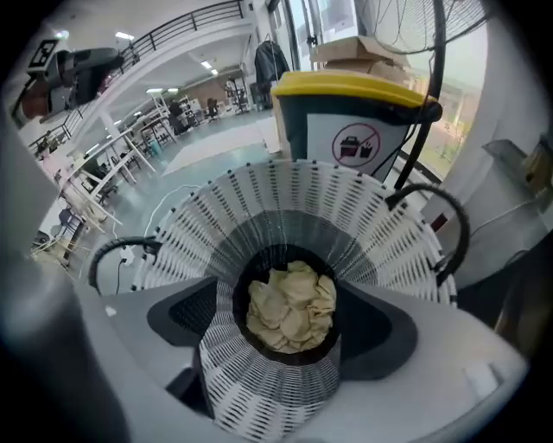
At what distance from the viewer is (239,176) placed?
0.254 m

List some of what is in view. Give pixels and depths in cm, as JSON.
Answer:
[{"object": "beige garment", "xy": [289, 304], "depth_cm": 33.7}, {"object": "basket", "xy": [286, 216], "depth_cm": 33.7}]

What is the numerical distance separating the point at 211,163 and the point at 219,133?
4.010ft

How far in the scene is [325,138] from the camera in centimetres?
26.3

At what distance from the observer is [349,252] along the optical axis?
0.267 metres

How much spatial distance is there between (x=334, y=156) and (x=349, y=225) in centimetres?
17.8

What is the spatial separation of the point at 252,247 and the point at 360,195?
0.312 meters

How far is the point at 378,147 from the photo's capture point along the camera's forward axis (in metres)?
0.238

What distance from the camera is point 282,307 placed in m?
0.344

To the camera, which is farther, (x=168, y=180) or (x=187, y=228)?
(x=168, y=180)

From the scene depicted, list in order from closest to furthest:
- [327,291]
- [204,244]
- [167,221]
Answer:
[167,221] → [204,244] → [327,291]

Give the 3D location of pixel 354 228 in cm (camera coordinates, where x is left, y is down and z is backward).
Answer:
(-16.2, 2.1, -23.6)

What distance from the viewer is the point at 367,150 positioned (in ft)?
0.830

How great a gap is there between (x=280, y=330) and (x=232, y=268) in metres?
0.233

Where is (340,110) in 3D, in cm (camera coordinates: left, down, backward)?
(-13.5, -21.5, -20.0)

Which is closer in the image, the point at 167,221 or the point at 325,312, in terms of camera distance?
the point at 167,221

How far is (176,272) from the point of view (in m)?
0.200

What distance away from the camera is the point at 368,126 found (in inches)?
8.19
